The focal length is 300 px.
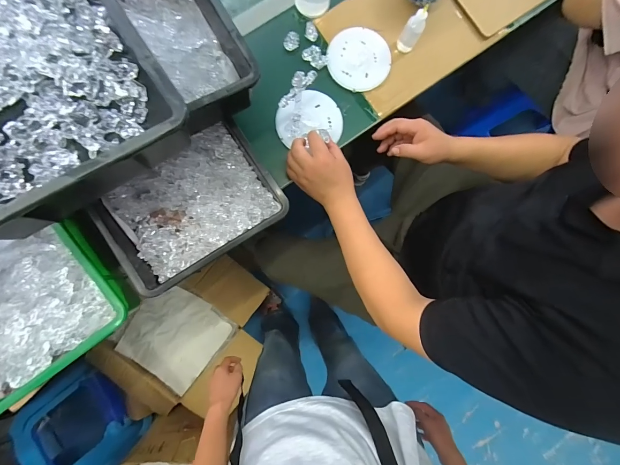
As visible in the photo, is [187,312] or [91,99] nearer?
[91,99]

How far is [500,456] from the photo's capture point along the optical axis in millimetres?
1374

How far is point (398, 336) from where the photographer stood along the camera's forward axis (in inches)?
18.49

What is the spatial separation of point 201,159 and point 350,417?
19.78 inches

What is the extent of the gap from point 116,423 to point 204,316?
0.534 m

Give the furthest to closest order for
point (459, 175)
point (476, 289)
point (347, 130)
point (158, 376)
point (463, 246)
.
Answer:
point (158, 376) → point (459, 175) → point (347, 130) → point (463, 246) → point (476, 289)

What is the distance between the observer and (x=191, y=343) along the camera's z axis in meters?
1.036

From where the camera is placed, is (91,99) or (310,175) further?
(310,175)

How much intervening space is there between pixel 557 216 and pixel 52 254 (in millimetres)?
788

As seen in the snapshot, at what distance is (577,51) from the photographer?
2.887ft

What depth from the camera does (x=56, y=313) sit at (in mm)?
496

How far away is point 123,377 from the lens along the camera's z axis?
1.082 metres

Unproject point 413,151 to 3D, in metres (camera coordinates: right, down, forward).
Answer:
(0.204, -0.159, 0.589)

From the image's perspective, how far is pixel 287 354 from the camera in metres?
0.765

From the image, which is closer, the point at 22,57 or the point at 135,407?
the point at 22,57

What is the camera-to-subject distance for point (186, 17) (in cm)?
47.9

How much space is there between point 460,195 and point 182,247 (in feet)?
1.796

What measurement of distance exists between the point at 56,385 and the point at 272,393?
824 millimetres

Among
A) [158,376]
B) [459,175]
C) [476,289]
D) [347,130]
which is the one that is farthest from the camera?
[158,376]

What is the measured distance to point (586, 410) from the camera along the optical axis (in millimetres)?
307

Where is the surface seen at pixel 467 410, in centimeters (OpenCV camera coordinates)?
(75.3, 85.3, 142.7)

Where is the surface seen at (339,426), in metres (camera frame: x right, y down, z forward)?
(0.044, 0.291, 0.446)

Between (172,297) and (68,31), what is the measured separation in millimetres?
823
